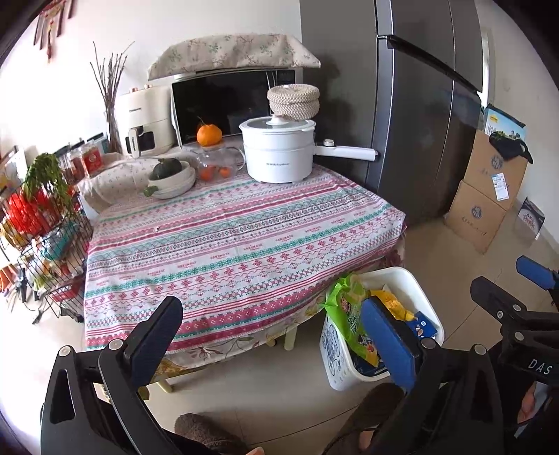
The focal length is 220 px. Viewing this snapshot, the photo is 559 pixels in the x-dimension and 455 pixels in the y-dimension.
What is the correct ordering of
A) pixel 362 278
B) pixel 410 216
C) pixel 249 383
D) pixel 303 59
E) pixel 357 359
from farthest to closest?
pixel 410 216 > pixel 303 59 > pixel 249 383 > pixel 362 278 > pixel 357 359

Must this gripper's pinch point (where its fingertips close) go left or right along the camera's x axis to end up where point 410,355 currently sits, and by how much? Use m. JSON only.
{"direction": "right", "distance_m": 0.052}

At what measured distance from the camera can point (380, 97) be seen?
1.709 ft

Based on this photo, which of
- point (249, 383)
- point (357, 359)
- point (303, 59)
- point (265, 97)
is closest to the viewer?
point (357, 359)

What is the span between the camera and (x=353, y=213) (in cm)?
53.0

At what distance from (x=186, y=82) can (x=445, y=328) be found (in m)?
1.254

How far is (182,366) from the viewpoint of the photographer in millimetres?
299

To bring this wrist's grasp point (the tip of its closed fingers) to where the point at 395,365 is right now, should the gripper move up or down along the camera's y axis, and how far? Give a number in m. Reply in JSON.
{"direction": "down", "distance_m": 0.020}

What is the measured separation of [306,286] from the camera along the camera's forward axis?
373mm

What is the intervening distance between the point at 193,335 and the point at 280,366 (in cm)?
34.6

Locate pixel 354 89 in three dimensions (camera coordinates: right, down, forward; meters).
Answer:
(0.299, -0.539, 0.611)

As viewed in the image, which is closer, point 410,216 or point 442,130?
point 442,130

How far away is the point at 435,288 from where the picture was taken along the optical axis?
689 mm

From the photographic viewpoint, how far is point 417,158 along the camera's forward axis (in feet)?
2.189

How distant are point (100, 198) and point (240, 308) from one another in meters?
0.785

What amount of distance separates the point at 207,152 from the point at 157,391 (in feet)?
2.529

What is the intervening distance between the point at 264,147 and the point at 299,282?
1.290 ft

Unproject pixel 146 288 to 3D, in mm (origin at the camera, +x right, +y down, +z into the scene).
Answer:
(-252, 103, 363)

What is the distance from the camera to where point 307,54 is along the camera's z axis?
1.817 feet

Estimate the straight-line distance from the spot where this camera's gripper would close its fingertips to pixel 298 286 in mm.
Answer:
253

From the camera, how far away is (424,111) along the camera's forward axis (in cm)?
53.7

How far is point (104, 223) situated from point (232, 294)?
0.535 m

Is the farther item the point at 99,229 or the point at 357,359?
the point at 99,229

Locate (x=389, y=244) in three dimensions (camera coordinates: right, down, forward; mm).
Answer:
(273, 19, 454)

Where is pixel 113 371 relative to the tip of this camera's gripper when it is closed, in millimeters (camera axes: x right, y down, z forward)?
(-57, 14, -82)

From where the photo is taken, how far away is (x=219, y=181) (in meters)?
0.699

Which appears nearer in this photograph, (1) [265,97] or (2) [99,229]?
(2) [99,229]
